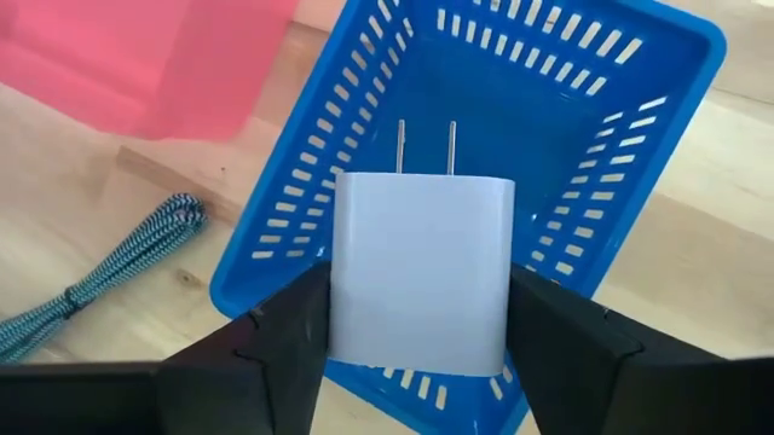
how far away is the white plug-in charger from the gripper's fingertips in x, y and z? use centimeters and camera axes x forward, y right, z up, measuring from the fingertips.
(-2.1, -0.2, 1.6)
